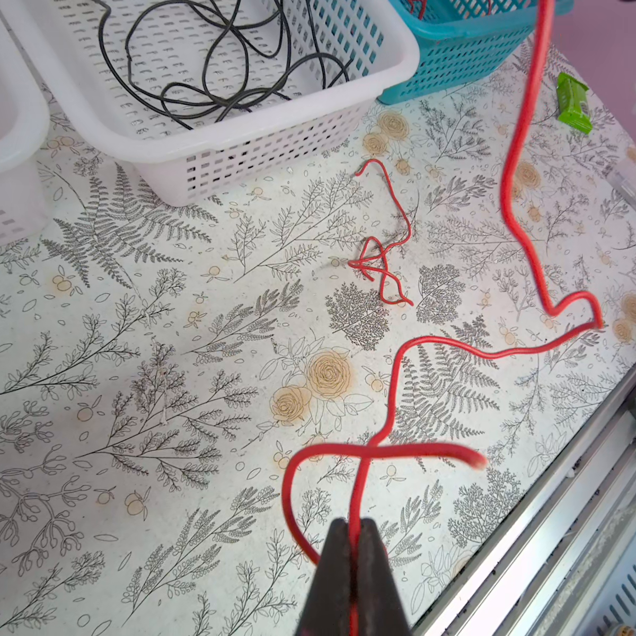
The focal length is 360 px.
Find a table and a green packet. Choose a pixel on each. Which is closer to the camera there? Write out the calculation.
Table: pixel (137, 385), depth ~ 25.9 cm
Green packet: pixel (574, 105), depth ~ 48.8 cm
Depths: 25.9 < 48.8
Closer to the camera: table
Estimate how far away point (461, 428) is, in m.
0.316
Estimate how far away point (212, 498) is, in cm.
25.1
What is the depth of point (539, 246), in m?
0.409
